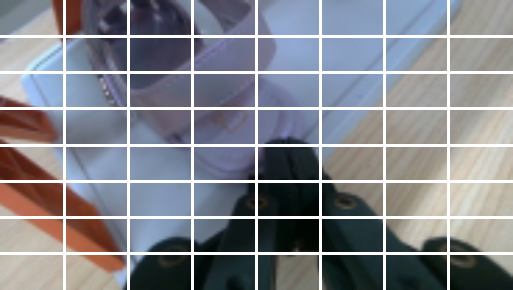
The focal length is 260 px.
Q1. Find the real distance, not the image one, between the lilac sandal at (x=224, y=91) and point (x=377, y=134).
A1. Approx. 0.077 m

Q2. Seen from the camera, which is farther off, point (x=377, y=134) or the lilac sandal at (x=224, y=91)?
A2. Point (x=377, y=134)

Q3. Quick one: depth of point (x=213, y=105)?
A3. Approx. 0.093 m

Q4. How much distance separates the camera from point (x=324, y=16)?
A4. Approx. 0.164 m

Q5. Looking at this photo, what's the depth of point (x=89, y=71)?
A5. Approx. 0.207 m

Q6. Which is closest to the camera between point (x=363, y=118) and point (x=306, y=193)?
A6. Point (x=306, y=193)

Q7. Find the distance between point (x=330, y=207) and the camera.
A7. Approx. 0.067 m

